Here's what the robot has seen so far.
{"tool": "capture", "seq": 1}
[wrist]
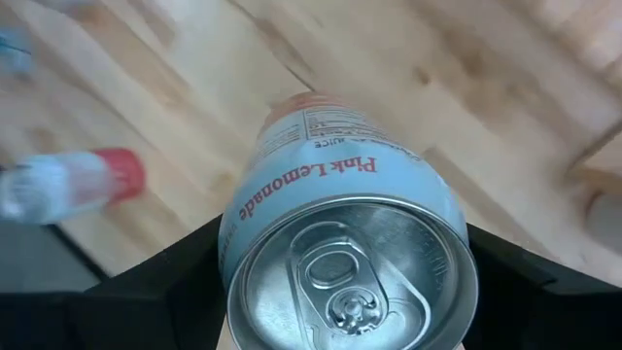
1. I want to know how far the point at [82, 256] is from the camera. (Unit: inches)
16.8 in.
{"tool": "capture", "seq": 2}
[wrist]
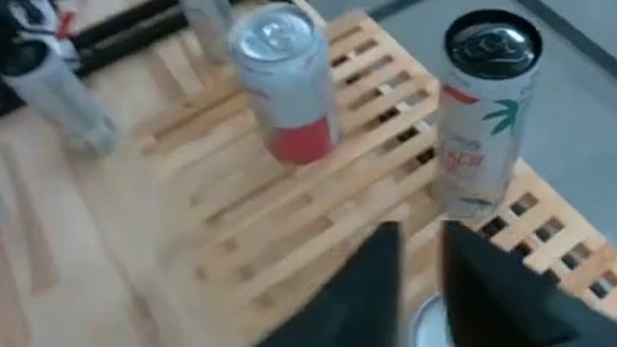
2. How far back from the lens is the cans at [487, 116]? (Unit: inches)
10.9 in.
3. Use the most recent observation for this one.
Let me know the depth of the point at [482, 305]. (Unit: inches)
2.9 in.
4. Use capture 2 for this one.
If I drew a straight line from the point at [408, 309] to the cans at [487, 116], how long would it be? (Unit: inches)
6.0 in.
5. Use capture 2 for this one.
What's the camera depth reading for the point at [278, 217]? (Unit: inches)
16.2 in.
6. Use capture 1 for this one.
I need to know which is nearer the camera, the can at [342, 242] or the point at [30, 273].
The can at [342, 242].
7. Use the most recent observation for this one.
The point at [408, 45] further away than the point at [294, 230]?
Yes.
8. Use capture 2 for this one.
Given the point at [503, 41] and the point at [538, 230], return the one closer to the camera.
The point at [503, 41].
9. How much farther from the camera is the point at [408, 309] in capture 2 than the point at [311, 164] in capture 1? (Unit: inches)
11.3 in.
